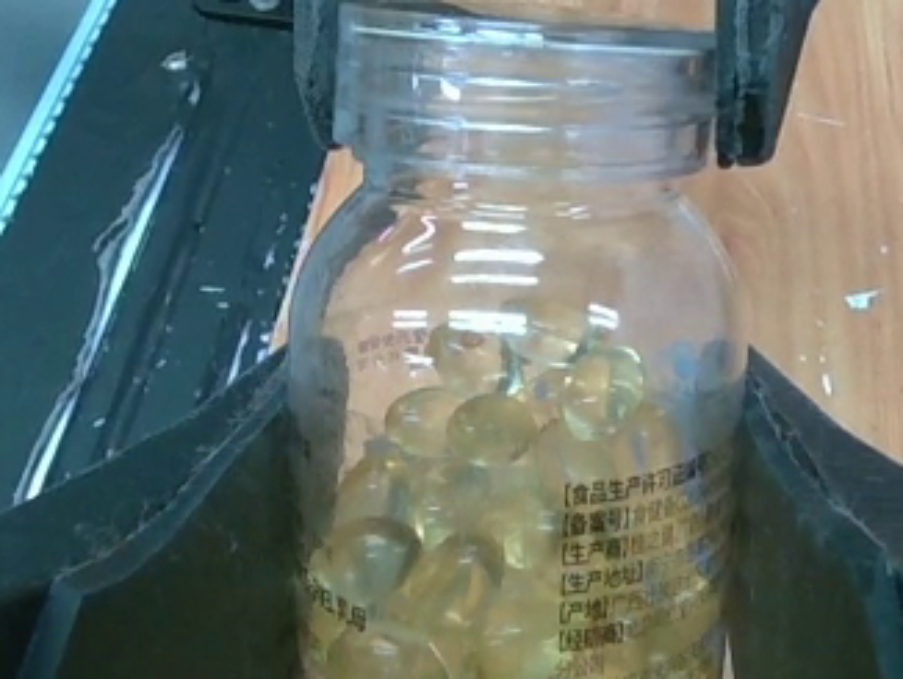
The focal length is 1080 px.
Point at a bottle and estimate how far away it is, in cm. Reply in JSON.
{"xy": [516, 356], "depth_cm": 9.7}
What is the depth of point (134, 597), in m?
0.077
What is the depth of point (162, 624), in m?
0.083
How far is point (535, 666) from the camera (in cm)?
9.9
